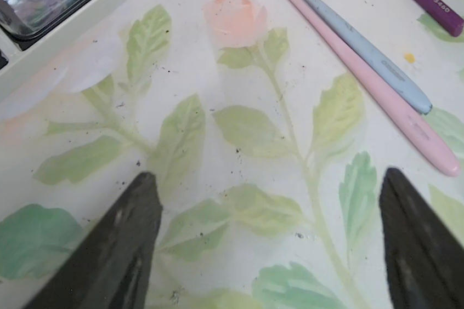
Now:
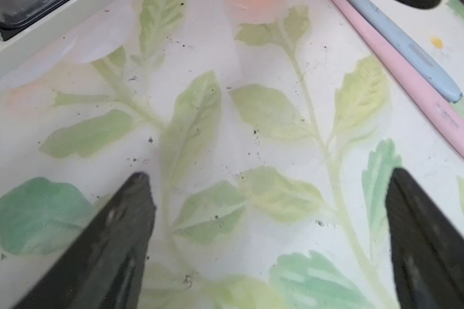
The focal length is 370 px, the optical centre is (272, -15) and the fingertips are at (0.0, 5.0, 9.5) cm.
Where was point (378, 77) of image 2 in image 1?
[354, 93]
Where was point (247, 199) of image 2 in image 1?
[230, 215]
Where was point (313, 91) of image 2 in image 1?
[293, 109]
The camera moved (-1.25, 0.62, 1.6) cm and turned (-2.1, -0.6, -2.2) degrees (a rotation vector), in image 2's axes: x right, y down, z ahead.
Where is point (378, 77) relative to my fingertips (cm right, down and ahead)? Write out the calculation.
In image 1: (354, 93)
Lens distortion: small
With the camera's turn undone = (354, 93) rotated by (2.1, 0.6, 2.2) degrees = (353, 82)
Shift in x = 353 - 378 = -25 px
Pixels from centre = 353 - 272 = 81 px
Depth = (focal length · move right - pixels from centre · move ahead) / shift = (370 · (-1.25) - 81 · 1.6) / (-25) = (-462.5 - 129.6) / (-25) = -592.1 / (-25) = 23.7 cm
Right of the camera ≈ 6.8 cm
Down from the camera ≈ 5.6 cm
Offset = (right, down, depth) - fingertips = (6.8, 5.6, 23.7) - (0.0, 5.0, 9.5) = (6.8, 0.6, 14.2) cm
Between the fingers? no
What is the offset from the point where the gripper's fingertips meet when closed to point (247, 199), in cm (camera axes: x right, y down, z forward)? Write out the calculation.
In image 1: (230, 215)
Lens distortion: small
With the camera's turn undone = (230, 215) rotated by (2.1, 0.6, 2.2) degrees = (226, 195)
Shift in x = 226 - 247 = -21 px
Pixels from centre = 226 - 272 = -46 px
Depth = (focal length · move right - pixels from centre · move ahead) / shift = (370 · (-1.25) - (-46) · 1.6) / (-21) = (-462.5 - (-73.6)) / (-21) = -388.9 / (-21) = 18.5 cm
Right of the camera ≈ -1.3 cm
Down from the camera ≈ 10.0 cm
Offset = (right, down, depth) - fingertips = (-1.3, 10.0, 18.5) - (0.0, 5.0, 9.5) = (-1.3, 5.0, 9.0) cm
Between the fingers? no
